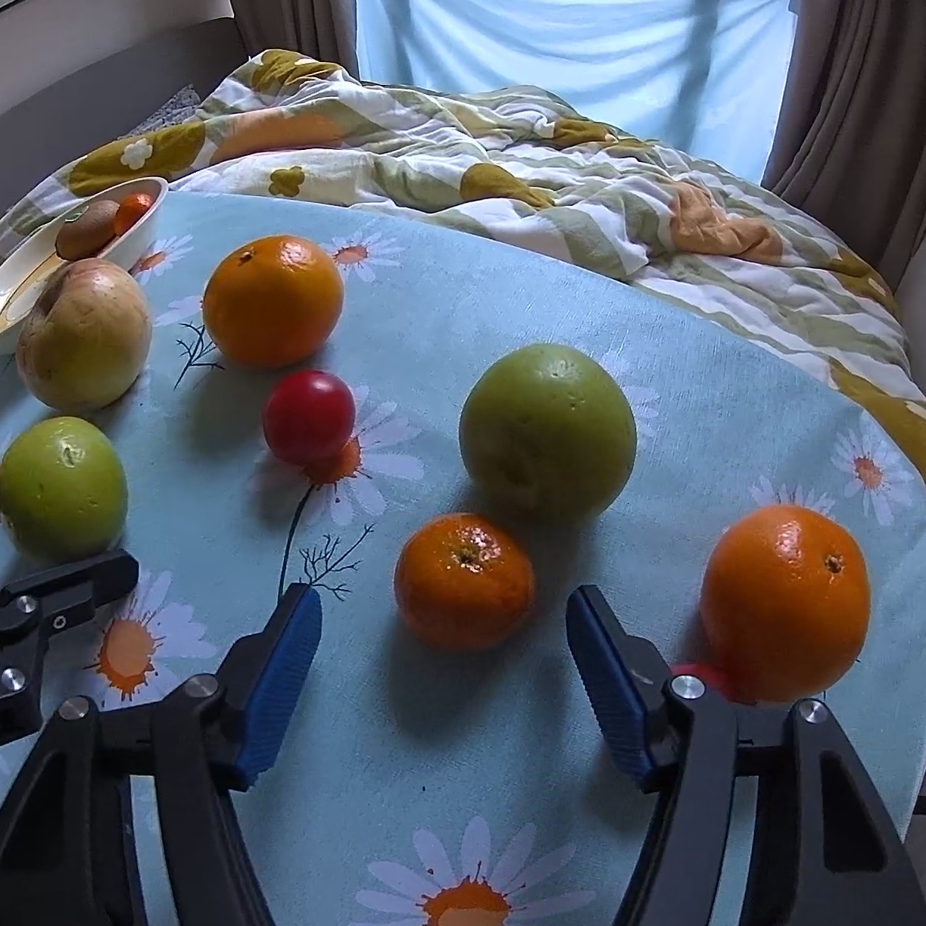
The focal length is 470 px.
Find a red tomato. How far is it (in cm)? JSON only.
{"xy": [310, 416], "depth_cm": 14.2}
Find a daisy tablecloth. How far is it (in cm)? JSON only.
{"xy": [516, 793], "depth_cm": 10.3}
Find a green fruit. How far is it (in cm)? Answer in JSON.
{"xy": [546, 429], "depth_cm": 11.4}
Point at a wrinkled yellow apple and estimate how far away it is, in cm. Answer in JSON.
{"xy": [84, 335], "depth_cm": 13.8}
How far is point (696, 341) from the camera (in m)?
0.190
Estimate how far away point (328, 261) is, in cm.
16.6
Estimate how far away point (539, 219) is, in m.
0.434
